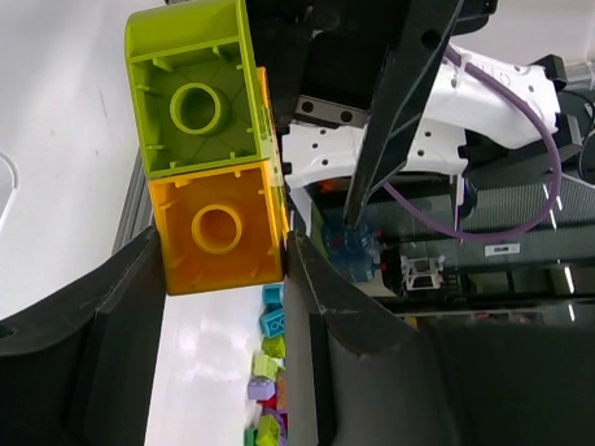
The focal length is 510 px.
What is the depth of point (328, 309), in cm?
8.8
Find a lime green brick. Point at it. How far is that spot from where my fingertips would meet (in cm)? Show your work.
Where the fingertips would meet: pixel (217, 242), depth: about 14.9 cm
Lime green brick: pixel (191, 64), depth: about 13.4 cm
Ahead = object depth - fingertip depth = 13.4 - 14.9 = -1.5 cm
Right of the fingertips: about -0.6 cm
Down from the fingertips: about -4.8 cm
Straight-line distance = sqrt(ahead^2 + right^2 + down^2) = sqrt((-1.5)^2 + (-0.6)^2 + (-4.8)^2) = 5.1 cm
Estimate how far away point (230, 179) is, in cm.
13.3
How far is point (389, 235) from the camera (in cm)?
482.4
